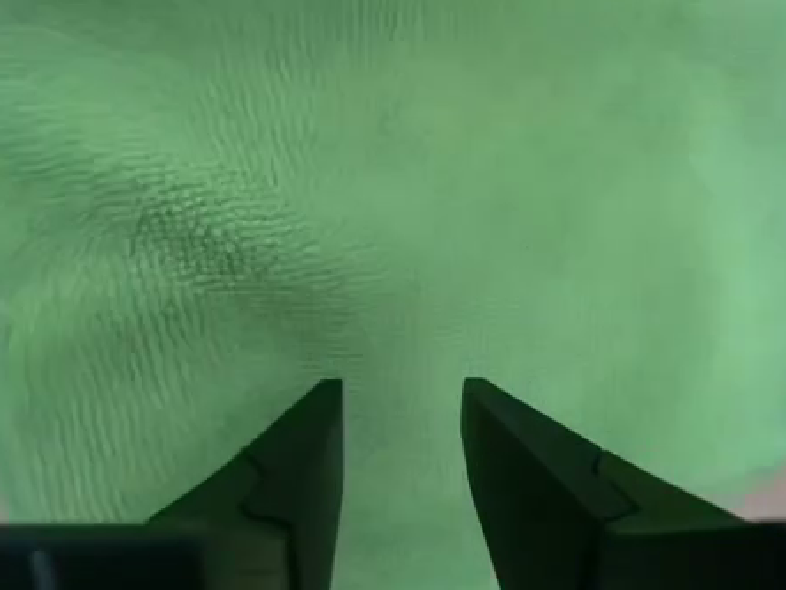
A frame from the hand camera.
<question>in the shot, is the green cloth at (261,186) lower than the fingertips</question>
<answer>no</answer>
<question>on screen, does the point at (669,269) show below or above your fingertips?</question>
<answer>above</answer>
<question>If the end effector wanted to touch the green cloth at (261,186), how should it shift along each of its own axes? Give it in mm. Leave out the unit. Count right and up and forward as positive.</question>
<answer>(-28, 40, 16)</answer>
